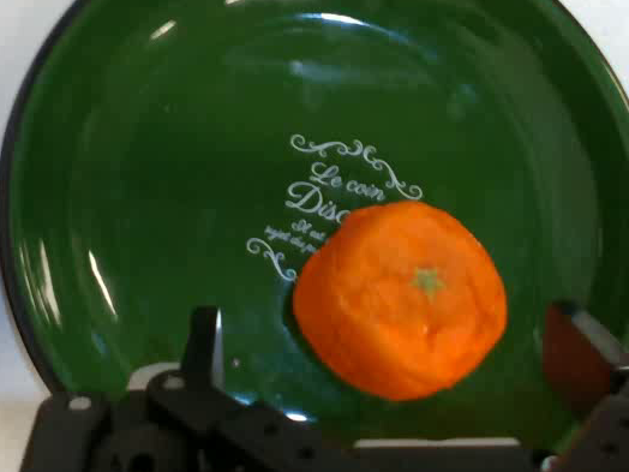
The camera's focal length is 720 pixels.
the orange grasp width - 2.5 inches
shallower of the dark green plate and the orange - the orange
